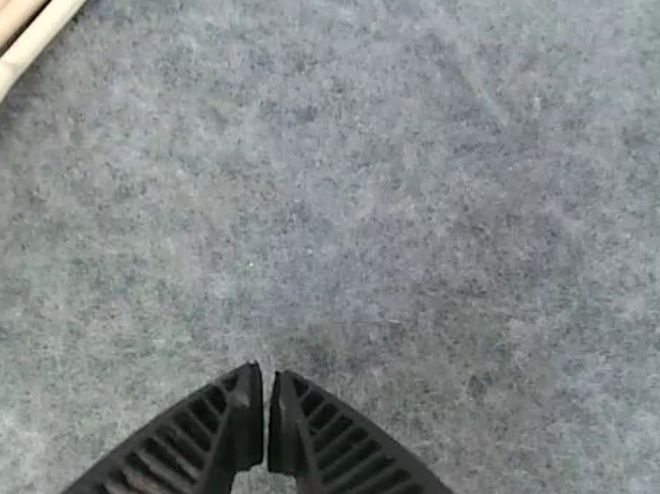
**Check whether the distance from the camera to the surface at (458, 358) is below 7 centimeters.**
no

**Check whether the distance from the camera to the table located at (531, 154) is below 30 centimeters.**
yes

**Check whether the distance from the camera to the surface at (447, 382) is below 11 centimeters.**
no

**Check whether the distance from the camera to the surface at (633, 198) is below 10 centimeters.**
no

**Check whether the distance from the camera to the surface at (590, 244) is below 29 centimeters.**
yes

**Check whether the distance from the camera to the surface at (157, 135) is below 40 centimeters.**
yes

